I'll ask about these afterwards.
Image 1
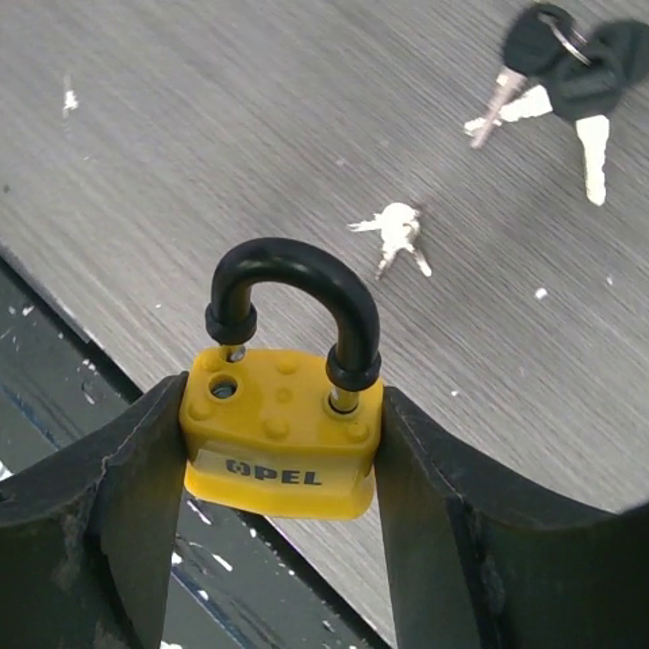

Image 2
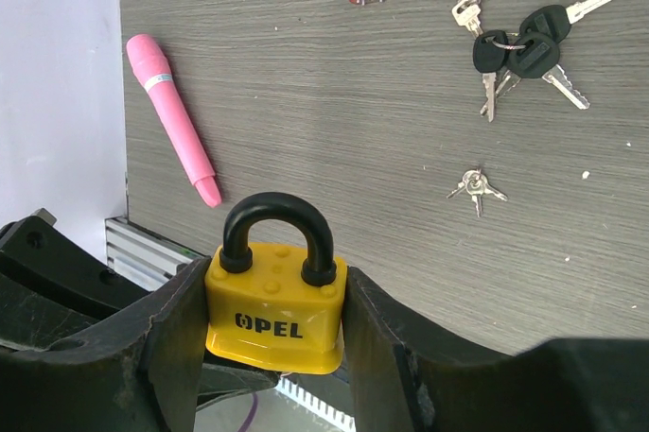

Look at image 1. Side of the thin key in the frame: right.
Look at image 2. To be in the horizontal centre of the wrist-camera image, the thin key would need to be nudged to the left.
